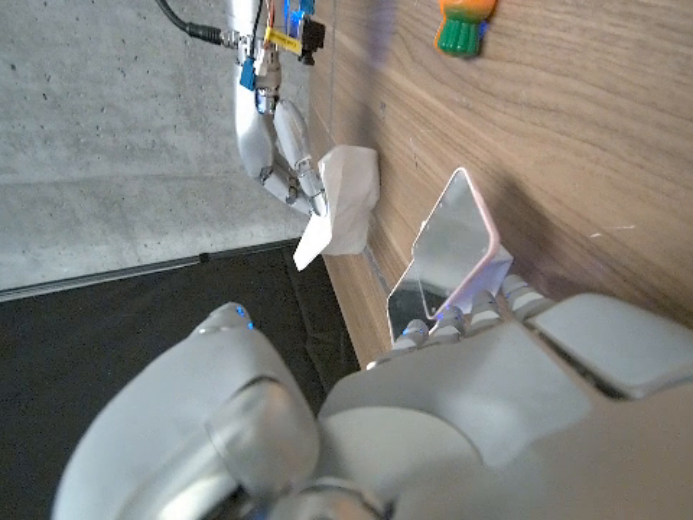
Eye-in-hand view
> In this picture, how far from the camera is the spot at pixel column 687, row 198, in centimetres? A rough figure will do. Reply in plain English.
In this image, the depth of the spot at pixel column 687, row 198 is roughly 13 centimetres.
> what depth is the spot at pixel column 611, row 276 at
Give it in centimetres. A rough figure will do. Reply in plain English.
In this image, the depth of the spot at pixel column 611, row 276 is roughly 17 centimetres.
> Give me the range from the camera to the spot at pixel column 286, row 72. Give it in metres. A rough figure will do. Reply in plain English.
Measured from the camera, the spot at pixel column 286, row 72 is 0.81 metres away.
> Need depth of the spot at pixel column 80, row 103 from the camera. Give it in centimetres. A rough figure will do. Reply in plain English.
Looking through the camera, the spot at pixel column 80, row 103 is about 74 centimetres away.
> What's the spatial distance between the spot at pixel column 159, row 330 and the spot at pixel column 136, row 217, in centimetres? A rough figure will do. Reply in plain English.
The estimated distance from the spot at pixel column 136, row 217 to the spot at pixel column 159, row 330 is 33 centimetres.
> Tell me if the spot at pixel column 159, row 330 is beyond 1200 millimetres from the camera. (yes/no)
No.
